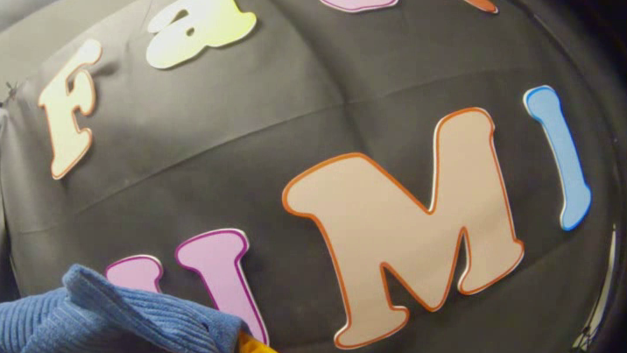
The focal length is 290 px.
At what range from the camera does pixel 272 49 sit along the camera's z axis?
45.4 centimetres

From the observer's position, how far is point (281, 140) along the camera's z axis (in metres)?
0.401

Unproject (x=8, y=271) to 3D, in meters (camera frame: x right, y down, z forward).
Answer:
(-0.712, 0.240, 0.326)

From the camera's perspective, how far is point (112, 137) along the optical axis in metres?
0.430

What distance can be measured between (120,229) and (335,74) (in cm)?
47.3

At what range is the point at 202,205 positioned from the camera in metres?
0.391

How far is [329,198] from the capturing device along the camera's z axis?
36.8 centimetres

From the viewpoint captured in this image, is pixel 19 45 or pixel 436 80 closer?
pixel 436 80

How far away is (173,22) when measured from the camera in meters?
0.493

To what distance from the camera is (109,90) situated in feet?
1.503

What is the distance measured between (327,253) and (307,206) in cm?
7.8

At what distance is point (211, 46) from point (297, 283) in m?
0.494

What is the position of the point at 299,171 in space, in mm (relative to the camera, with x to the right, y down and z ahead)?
(-19, -8, 388)

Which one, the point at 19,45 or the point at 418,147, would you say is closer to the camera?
the point at 418,147

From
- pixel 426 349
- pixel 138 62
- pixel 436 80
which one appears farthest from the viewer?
pixel 138 62

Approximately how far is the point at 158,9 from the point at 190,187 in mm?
549

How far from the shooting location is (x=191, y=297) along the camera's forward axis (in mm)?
369

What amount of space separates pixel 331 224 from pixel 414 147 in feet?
0.565

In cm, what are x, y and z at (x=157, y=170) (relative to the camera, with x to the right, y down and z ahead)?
(-25.2, -1.7, 40.7)

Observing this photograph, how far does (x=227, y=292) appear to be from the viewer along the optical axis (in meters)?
0.365

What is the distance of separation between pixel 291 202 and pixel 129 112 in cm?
36.9

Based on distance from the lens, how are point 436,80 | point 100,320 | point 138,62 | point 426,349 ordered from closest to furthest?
point 100,320 < point 426,349 < point 436,80 < point 138,62

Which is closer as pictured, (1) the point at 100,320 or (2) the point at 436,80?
(1) the point at 100,320
